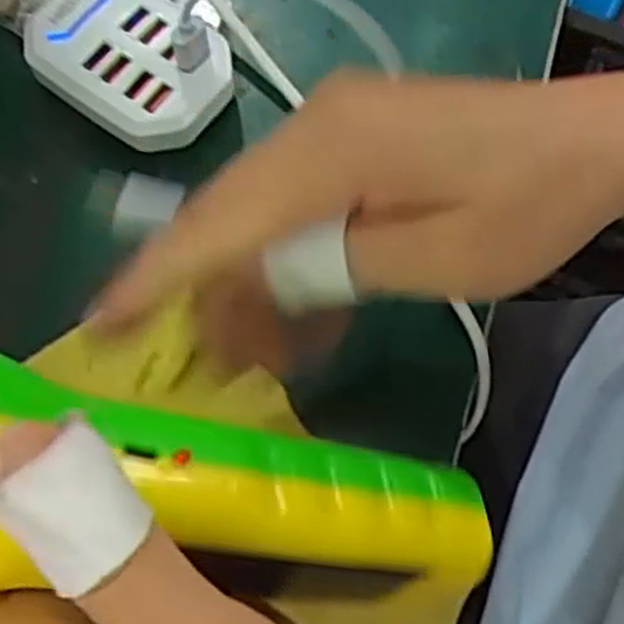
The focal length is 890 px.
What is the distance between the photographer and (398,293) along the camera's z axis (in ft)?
0.713

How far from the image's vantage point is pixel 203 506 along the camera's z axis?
18.8 centimetres

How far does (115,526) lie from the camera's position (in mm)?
152

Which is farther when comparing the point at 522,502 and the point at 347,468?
the point at 522,502

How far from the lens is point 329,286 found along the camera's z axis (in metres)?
0.219

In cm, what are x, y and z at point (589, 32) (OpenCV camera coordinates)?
(14.5, -14.7, 45.8)

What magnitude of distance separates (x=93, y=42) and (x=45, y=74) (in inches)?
0.82

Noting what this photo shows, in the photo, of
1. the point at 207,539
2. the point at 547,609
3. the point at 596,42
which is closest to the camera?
the point at 207,539

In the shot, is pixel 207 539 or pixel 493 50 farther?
pixel 493 50

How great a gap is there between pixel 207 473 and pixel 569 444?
0.252 metres

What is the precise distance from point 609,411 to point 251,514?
24.8 centimetres

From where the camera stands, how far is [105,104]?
317 millimetres

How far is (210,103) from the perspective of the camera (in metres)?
0.320

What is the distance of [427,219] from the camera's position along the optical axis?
205 millimetres

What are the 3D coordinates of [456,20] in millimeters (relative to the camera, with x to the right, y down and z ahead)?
(66, -133, 400)

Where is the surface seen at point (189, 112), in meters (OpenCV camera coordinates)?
(-0.043, -0.071, 0.316)

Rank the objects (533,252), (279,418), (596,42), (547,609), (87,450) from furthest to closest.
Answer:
(596,42)
(547,609)
(279,418)
(533,252)
(87,450)

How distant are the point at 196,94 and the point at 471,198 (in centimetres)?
14.9

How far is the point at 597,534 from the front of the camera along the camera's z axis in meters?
0.390

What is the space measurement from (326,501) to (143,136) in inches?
6.47

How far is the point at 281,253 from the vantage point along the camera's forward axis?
0.218m

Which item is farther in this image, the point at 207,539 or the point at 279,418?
the point at 279,418

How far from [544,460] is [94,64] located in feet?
0.836
